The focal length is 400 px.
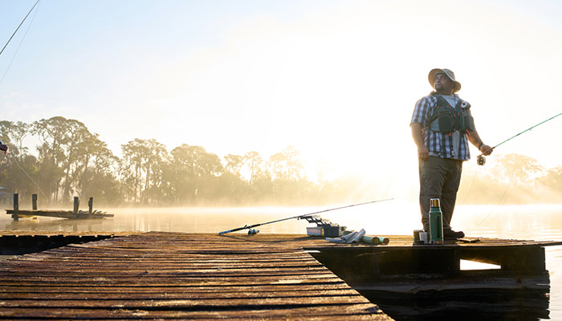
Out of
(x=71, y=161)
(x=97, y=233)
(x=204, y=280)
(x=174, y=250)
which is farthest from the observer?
(x=71, y=161)

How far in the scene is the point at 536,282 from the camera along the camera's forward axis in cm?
550

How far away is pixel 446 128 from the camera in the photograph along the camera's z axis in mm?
5766

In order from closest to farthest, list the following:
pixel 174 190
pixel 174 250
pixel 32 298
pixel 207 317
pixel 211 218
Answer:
pixel 207 317
pixel 32 298
pixel 174 250
pixel 211 218
pixel 174 190

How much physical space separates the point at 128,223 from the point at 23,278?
89.0 feet

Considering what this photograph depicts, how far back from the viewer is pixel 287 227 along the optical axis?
2236 centimetres

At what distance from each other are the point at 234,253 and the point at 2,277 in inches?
84.5

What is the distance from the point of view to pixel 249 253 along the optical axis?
14.2 feet

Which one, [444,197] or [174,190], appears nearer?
[444,197]

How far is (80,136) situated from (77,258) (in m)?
68.6

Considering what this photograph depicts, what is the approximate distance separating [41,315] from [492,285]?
5.46 m

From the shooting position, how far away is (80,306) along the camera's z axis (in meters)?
2.13

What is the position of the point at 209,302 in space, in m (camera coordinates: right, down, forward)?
(-0.39, 0.79, 2.21)

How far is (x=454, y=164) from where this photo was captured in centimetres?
593

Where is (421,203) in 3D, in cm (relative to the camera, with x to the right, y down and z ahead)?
(204, 62, 579)

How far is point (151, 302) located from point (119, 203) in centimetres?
7663

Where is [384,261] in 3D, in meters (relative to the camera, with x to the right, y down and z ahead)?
(1.49, 1.44, 5.71)

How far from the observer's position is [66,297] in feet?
7.63

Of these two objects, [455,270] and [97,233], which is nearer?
[455,270]

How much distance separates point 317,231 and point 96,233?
4.26 metres

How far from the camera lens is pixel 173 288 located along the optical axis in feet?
8.46

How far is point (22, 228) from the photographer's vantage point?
78.2ft

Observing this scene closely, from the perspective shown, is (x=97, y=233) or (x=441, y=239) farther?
(x=97, y=233)
